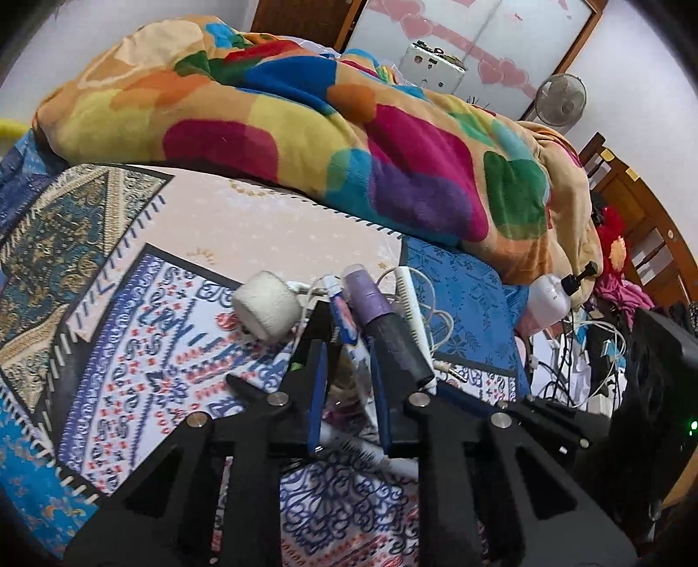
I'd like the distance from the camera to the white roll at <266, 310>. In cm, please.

About 13.1 centimetres.

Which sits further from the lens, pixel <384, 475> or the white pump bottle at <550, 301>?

The white pump bottle at <550, 301>.

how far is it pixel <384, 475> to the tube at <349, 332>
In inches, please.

About 3.8 inches.

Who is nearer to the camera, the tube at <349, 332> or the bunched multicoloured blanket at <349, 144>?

The tube.

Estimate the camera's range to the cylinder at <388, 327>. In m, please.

About 0.149 metres.

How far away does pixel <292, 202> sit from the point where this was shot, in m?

About 0.222 metres.

